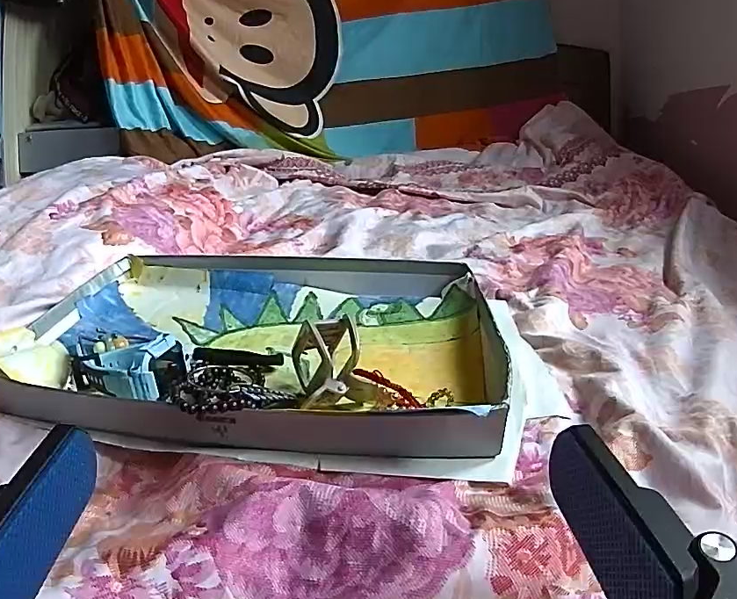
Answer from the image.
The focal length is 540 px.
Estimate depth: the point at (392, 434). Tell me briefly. That's 0.288 metres.
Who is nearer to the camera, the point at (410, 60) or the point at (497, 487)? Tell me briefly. The nearer one is the point at (497, 487).
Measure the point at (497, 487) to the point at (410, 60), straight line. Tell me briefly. 1.573 metres
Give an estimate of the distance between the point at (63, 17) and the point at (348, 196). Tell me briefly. About 1.171 metres apart.
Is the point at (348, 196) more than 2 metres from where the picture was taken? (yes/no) no
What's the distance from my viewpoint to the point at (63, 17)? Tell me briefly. About 1.336 metres from the camera.
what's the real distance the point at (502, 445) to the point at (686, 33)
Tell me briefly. I get 1.493 metres.
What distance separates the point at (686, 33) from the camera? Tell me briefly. Close to 1.209 metres.
